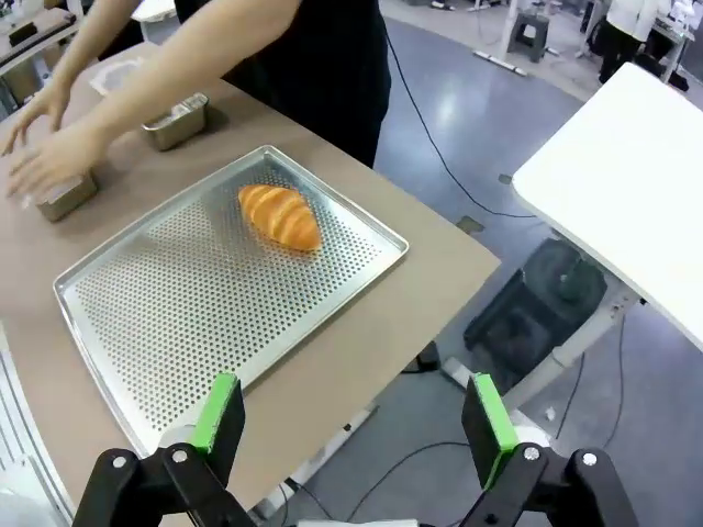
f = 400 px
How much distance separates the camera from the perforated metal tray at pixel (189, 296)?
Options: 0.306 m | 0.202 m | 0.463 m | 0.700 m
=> 0.463 m
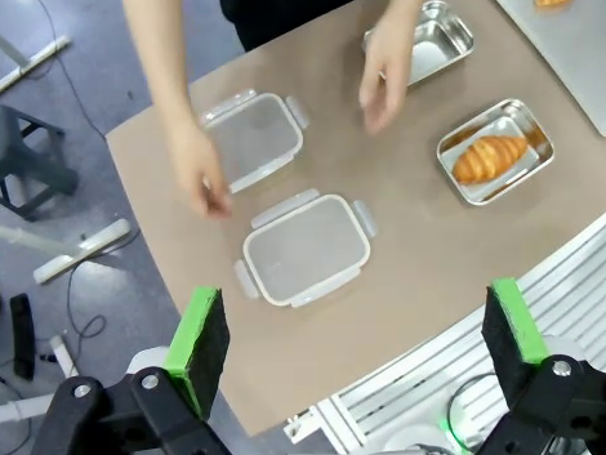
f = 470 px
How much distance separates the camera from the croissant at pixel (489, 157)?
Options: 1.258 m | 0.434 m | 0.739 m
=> 0.739 m
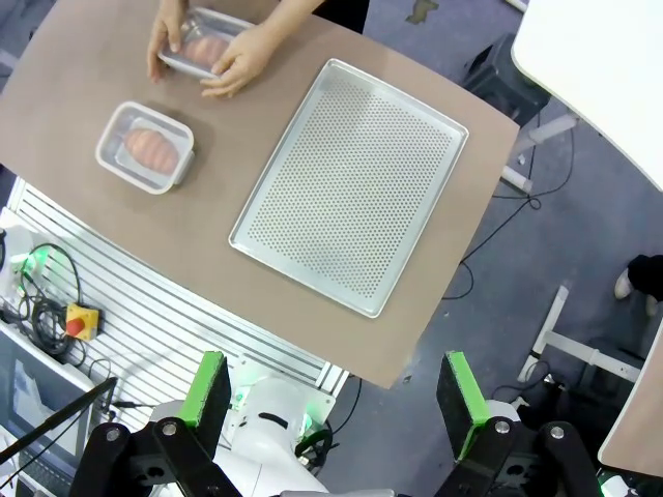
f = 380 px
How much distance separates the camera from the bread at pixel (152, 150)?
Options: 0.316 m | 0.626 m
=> 0.626 m
